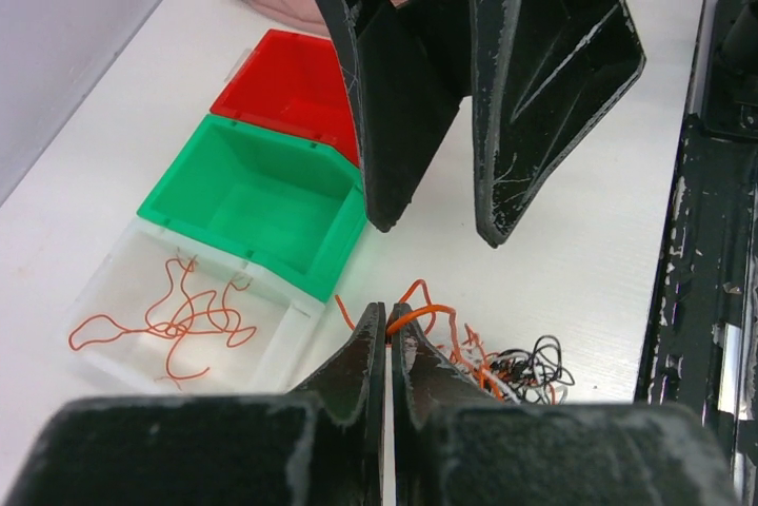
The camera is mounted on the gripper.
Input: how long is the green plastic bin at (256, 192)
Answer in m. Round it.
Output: 0.18 m.
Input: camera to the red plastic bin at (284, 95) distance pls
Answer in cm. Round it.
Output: 51 cm.
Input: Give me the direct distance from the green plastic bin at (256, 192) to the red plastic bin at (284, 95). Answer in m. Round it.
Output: 0.12 m.
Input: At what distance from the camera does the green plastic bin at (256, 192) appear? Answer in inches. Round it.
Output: 19 in.
